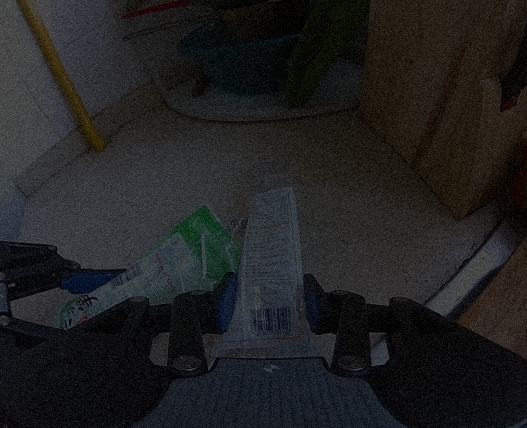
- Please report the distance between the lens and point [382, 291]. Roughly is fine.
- 163 millimeters
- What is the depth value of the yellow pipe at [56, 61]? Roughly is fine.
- 270 millimeters
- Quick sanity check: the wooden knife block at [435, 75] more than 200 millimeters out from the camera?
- no
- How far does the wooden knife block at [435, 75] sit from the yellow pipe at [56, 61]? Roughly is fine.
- 443 millimeters
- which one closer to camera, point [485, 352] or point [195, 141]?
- point [485, 352]
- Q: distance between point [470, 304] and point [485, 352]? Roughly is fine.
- 107 millimeters
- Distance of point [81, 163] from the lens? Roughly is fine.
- 363 millimeters
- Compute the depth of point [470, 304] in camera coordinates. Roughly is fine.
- 128 millimeters
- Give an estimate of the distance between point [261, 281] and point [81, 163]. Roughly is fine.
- 375 millimeters
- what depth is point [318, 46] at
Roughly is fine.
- 214 millimeters
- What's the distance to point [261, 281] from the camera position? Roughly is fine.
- 140 millimeters
